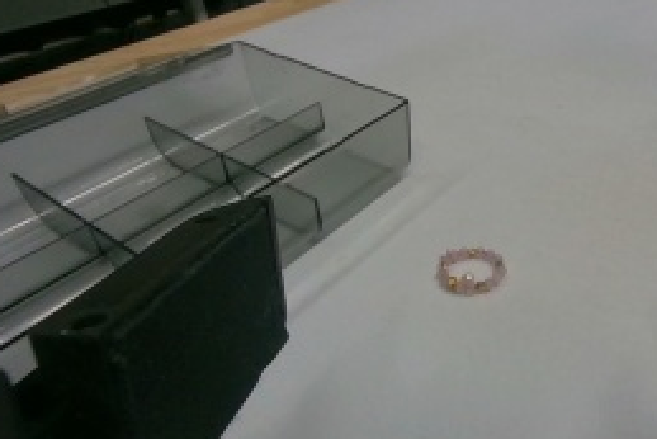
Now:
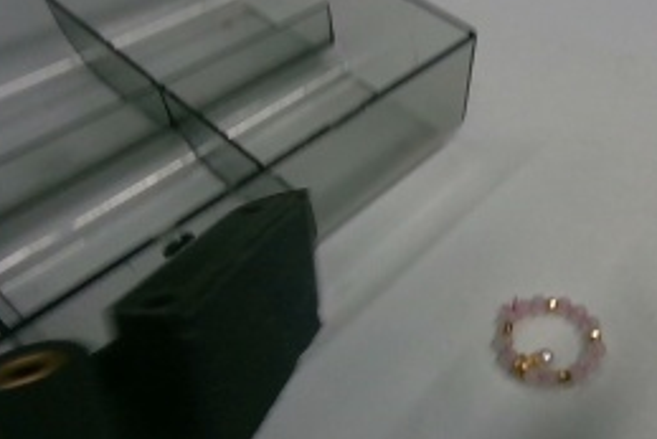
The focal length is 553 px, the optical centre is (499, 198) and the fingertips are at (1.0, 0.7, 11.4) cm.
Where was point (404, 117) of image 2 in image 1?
[370, 165]
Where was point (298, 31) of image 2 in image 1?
[296, 122]
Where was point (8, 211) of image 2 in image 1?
[128, 237]
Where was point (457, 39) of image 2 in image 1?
[396, 105]
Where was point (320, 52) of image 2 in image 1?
[315, 135]
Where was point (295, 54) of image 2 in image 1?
[297, 138]
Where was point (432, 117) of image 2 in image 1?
[389, 163]
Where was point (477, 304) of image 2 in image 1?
[424, 258]
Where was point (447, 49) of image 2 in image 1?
[390, 110]
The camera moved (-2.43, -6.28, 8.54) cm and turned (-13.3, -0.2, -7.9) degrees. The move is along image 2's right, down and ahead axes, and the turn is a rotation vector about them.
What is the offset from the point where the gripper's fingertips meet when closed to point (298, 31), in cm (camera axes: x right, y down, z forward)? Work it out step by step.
In image 1: (296, 122)
Lens distortion: small
Corrected for the turn = (296, 122) rotated by (13.3, 0.2, 7.9) degrees = (307, -45)
Parallax in y = -45 - 31 = -76 px
Pixels from centre = -45 - 198 = -243 px
Depth = (focal length × move down - pixels from centre × move ahead) / parallax = (553 × (-6.28) - (-243) × 8.54) / (-76) = (-3472.84 - (-2075.22)) / (-76) = -1397.62 / (-76) = 18.4 cm
Right of the camera = (x - centre x) × depth / focal length = (298 - 499) × 18.4 / 553 = -6.7 cm
Down from the camera = (y - centre y) × depth / focal length = (31 - 198) × 18.4 / 553 = -5.6 cm
From the fingertips = (right, down, depth) - fingertips = (-6.7, -5.6, 18.4) - (1.0, 0.7, 11.4) = (-7.7, -6.3, 7.0) cm
Between the fingers? no
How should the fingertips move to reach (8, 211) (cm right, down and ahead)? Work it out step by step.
In image 1: (128, 237)
Lens distortion: small
Corrected for the turn = (128, 237) rotated by (13.3, 0.2, 7.9) degrees = (130, 56)
Parallax in y = 56 - 211 = -155 px
Pixels from centre = 56 - 198 = -142 px
Depth = (focal length × move down - pixels from centre × move ahead) / parallax = (553 × (-6.28) - (-142) × 8.54) / (-155) = (-3472.84 - (-1212.68)) / (-155) = -2260.16 / (-155) = 14.6 cm
Right of the camera = (x - centre x) × depth / focal length = (8 - 499) × 14.6 / 553 = -13.0 cm
Down from the camera = (y - centre y) × depth / focal length = (211 - 198) × 14.6 / 553 = 0.3 cm
From the fingertips = (right, down, depth) - fingertips = (-13.0, 0.3, 14.6) - (1.0, 0.7, 11.4) = (-14.0, -0.4, 3.2) cm
Between the fingers? no
